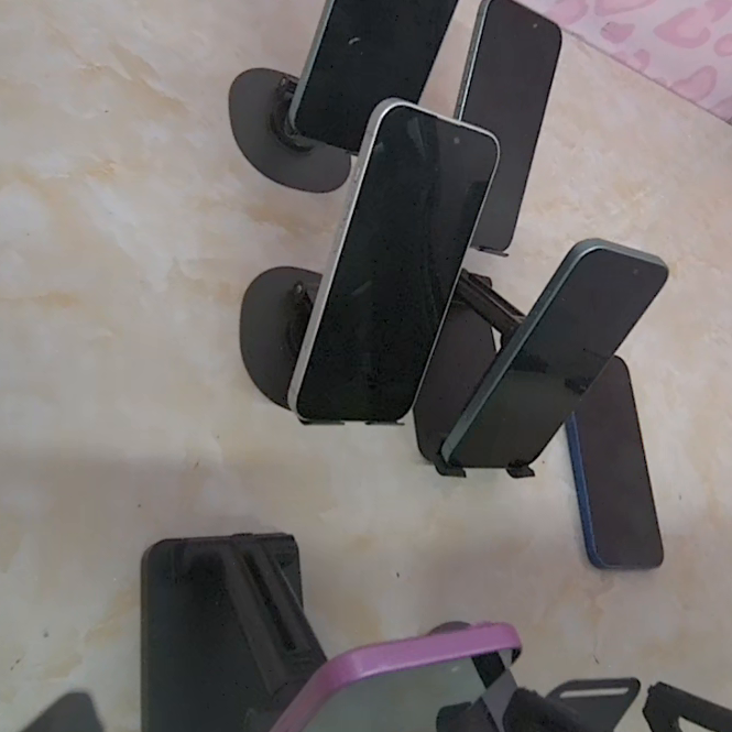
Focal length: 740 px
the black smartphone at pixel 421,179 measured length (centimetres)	14.4
